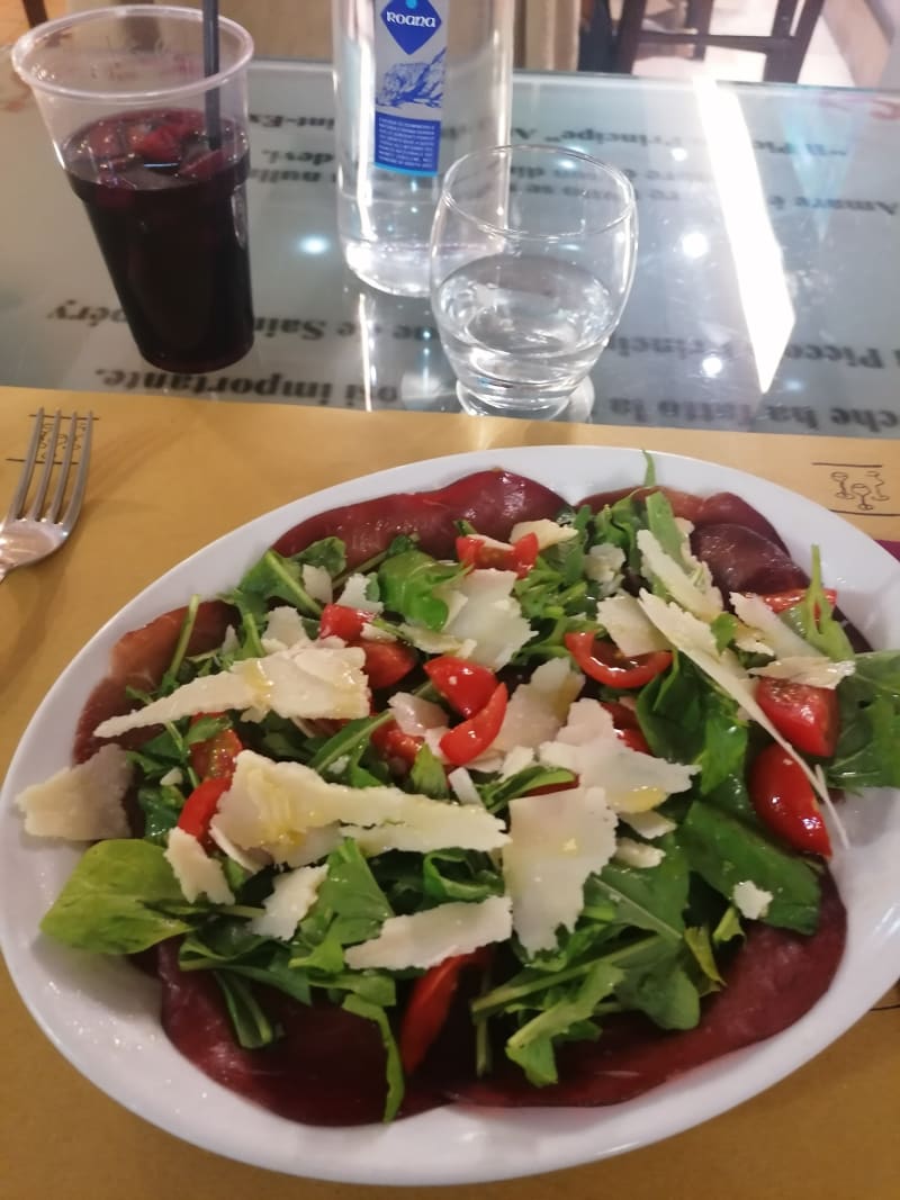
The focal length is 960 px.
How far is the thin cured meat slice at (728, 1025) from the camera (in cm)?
23.5
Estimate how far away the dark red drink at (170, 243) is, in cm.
41.3
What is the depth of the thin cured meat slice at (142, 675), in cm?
30.7
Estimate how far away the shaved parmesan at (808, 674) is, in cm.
28.7
